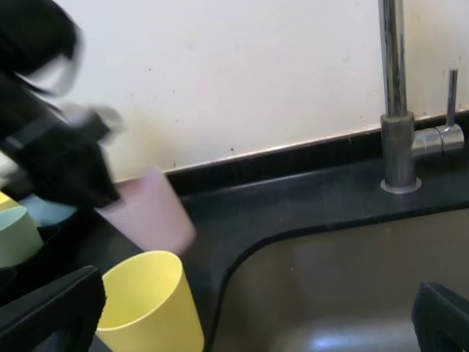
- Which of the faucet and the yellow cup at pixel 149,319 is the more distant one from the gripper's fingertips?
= faucet
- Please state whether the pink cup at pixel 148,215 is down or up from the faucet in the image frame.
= down
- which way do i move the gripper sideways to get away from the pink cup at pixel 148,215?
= right
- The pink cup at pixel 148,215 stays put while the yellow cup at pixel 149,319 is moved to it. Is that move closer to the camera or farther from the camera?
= farther
